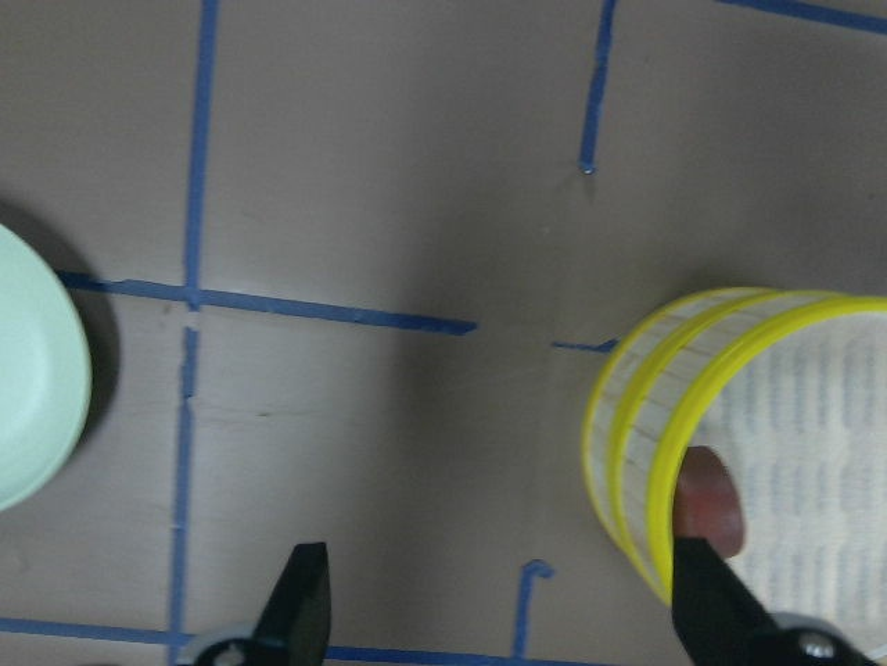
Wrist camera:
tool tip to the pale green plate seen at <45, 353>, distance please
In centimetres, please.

36.7 centimetres

